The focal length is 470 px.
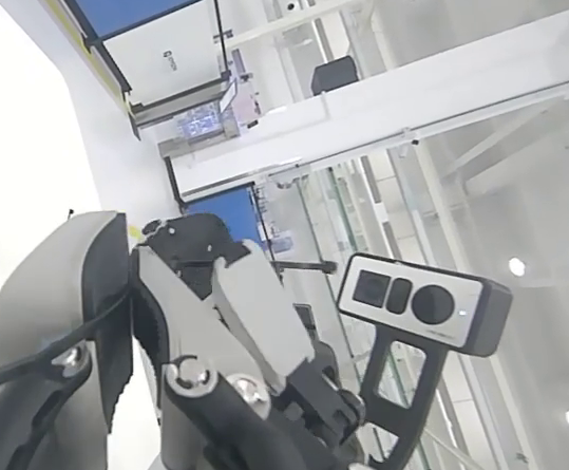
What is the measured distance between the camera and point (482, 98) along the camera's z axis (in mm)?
3244

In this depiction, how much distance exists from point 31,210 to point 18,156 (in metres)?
0.059

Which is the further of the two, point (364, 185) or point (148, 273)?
point (364, 185)

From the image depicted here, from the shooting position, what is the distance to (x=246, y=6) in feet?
13.175

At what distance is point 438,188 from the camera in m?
4.684

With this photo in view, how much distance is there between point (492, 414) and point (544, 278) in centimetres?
136.8

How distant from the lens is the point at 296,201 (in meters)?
4.429

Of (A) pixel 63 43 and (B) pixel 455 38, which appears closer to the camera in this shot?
(A) pixel 63 43

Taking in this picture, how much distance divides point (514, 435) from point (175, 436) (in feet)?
17.480

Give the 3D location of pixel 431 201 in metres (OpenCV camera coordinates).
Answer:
(1.141, -0.309, 4.830)

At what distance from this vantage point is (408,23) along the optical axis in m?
4.498

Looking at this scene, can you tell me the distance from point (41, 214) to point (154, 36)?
7.036 feet

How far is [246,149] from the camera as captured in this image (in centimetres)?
336.1

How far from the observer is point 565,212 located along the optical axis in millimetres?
4002

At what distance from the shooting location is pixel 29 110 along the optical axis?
1.544 ft

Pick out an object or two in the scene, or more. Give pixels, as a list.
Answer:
- zip tie (10,372)

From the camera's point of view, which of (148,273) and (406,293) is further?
(406,293)

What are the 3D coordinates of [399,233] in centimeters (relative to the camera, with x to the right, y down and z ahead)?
(91.3, -2.1, 492.1)
